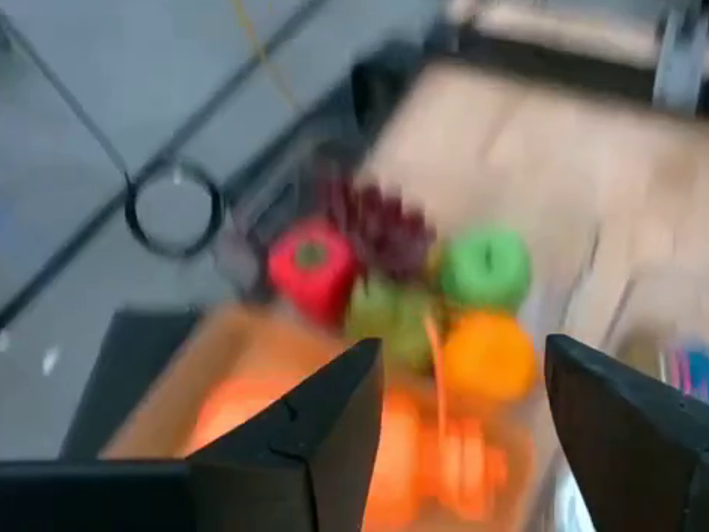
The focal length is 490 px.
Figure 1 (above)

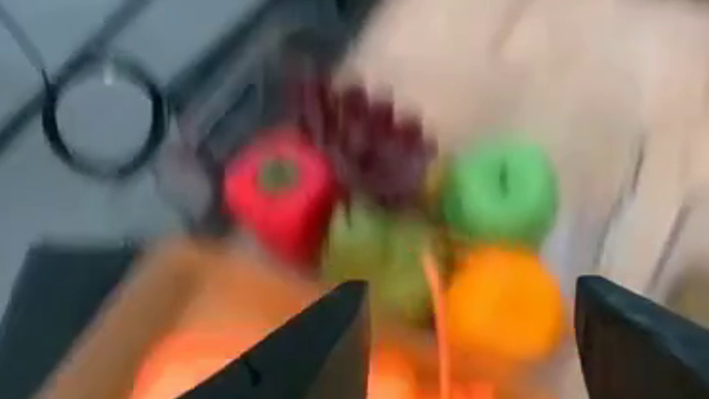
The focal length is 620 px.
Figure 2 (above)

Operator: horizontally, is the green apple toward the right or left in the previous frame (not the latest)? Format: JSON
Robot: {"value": "right"}
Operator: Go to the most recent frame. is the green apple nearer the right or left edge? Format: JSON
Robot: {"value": "right"}
